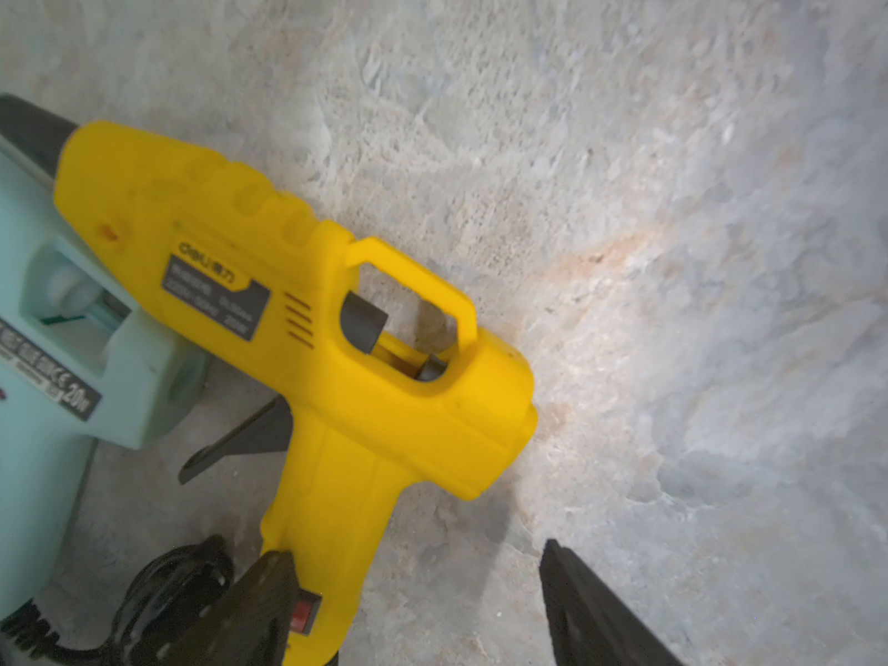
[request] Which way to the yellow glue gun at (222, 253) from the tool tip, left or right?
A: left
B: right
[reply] A
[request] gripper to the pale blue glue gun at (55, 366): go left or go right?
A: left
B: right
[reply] A
